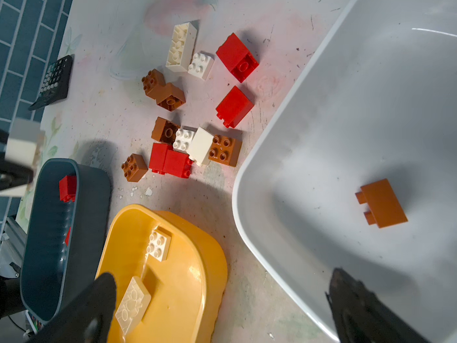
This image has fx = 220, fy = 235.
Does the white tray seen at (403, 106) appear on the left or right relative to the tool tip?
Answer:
right
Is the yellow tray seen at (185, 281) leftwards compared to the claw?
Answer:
yes
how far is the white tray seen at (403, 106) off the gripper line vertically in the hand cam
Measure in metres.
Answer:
0.035 m up
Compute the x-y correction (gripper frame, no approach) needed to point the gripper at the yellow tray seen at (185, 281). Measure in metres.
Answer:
0.040 m left / 0.183 m down
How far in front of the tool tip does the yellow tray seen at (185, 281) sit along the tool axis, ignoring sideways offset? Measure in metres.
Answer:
approximately 0.129 m
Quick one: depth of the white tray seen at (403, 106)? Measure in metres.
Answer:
approximately 0.198 m
